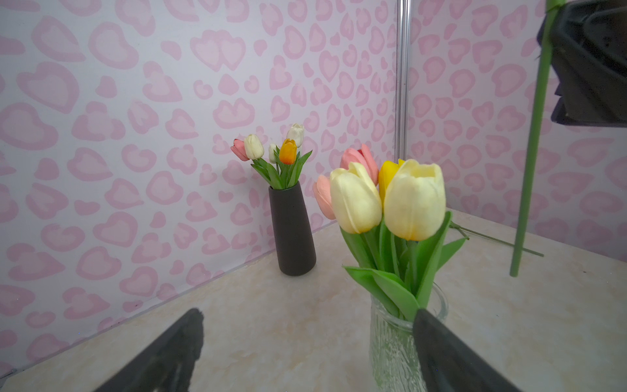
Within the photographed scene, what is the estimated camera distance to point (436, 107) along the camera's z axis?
0.726 meters

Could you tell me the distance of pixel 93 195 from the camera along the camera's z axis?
1.434ft

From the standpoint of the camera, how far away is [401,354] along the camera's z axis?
0.199 metres

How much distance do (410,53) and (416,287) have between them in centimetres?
82.2

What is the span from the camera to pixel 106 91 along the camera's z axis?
0.416 metres

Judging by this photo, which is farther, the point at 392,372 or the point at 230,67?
the point at 230,67

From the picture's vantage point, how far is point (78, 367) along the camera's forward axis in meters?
0.403

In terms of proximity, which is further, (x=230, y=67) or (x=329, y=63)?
(x=329, y=63)

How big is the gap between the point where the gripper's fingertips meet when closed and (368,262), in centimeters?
12.6

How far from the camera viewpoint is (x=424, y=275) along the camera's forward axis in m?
0.161

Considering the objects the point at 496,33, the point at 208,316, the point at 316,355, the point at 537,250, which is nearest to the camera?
the point at 316,355

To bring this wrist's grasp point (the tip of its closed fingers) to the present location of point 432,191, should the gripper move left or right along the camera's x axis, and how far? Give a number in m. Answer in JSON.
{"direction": "right", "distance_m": 0.067}

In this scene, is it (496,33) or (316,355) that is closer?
(316,355)

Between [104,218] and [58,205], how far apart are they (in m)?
0.071

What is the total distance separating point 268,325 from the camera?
1.410ft

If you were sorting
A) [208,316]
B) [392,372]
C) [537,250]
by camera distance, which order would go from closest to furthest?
[392,372] → [208,316] → [537,250]

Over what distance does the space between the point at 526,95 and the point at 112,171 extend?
0.968 m

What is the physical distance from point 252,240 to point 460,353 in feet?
2.006

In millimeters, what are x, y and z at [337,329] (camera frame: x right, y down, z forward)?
(60, 229, 403)

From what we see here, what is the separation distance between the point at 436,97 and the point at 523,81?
0.209 meters

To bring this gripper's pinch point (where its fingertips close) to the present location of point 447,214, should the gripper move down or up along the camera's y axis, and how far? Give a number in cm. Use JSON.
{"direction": "up", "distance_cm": 3.8}

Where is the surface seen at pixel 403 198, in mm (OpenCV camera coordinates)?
(53, 1, 118)

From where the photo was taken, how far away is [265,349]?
388mm

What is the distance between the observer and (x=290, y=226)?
49.1cm

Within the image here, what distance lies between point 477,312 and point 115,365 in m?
0.664

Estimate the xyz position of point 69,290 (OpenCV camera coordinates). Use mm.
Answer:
(-487, 183, 450)

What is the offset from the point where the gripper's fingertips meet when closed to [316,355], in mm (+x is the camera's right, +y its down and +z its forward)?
(20, 198, 271)
